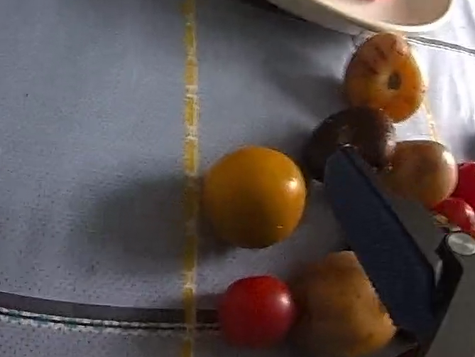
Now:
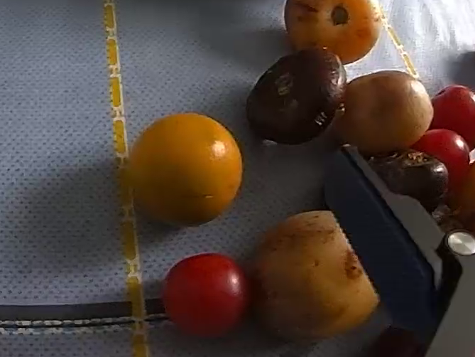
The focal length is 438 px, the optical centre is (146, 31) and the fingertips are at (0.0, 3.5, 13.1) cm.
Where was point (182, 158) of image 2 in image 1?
[264, 188]
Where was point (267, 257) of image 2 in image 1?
[315, 285]
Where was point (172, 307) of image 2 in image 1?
[226, 319]
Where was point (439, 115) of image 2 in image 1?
[458, 186]
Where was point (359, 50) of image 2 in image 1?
[403, 115]
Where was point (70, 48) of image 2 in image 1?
[150, 60]
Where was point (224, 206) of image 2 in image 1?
[284, 236]
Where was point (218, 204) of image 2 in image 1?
[282, 233]
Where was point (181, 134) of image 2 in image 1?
[264, 165]
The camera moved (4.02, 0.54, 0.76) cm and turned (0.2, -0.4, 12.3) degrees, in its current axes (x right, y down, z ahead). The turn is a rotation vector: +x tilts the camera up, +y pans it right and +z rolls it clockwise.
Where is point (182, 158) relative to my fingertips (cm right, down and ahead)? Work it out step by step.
Same point in image 1: (264, 188)
Lens distortion: too large to triangulate
Depth ≈ 13.0 cm
Right of the camera = (x - centre x) * depth / focal length = (182 - 146) * 13.0 / 438 = 1.1 cm
Down from the camera = (y - centre y) * depth / focal length = (158 - 31) * 13.0 / 438 = 3.8 cm
Offset = (right, down, depth) - fingertips = (1.1, 3.8, 13.0) - (0.0, 3.5, 13.1) = (1.1, 0.3, -0.1) cm
Between the fingers? yes
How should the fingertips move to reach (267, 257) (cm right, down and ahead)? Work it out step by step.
Same point in image 1: (315, 285)
Lens distortion: too large to triangulate
Depth ≈ 11.7 cm
Right of the camera ≈ 3.7 cm
Down from the camera ≈ 6.9 cm
Offset = (right, down, depth) - fingertips = (3.7, 6.9, 11.7) - (0.0, 3.5, 13.1) = (3.7, 3.4, -1.4) cm
Between the fingers? no
